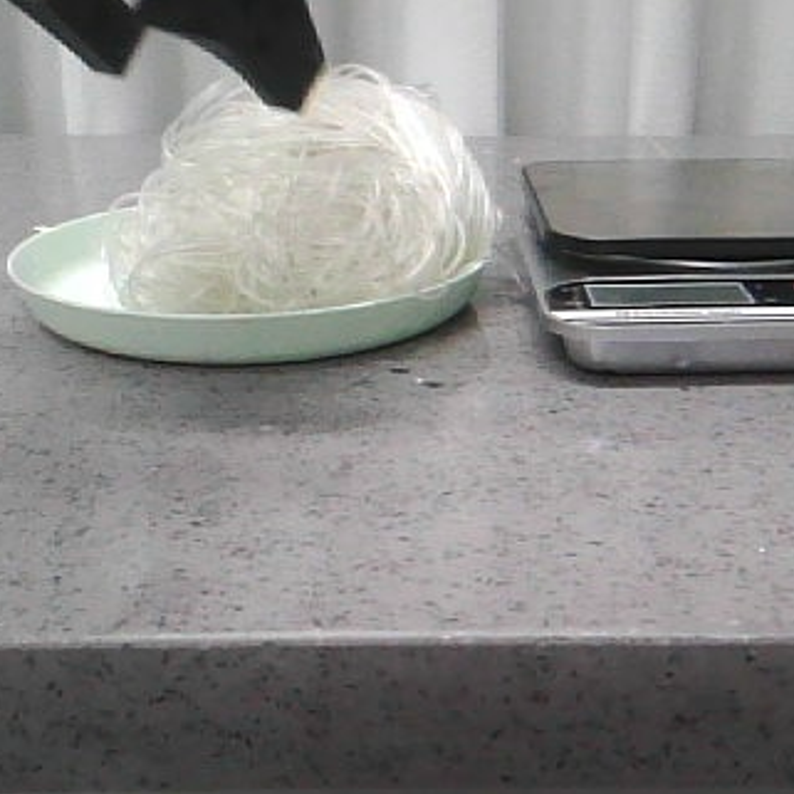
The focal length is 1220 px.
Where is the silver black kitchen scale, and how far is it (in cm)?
(725, 265), 43.2 cm
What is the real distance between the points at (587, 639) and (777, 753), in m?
0.052
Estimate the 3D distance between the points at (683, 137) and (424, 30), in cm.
19.5
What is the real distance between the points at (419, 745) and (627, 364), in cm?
16.6
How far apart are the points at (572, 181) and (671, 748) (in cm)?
71.7
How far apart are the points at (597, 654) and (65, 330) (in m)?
0.240
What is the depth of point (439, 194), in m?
0.445
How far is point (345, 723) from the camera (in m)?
0.267
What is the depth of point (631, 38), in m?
0.835
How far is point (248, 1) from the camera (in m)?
0.306
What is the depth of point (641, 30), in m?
0.824
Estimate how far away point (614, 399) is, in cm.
39.3
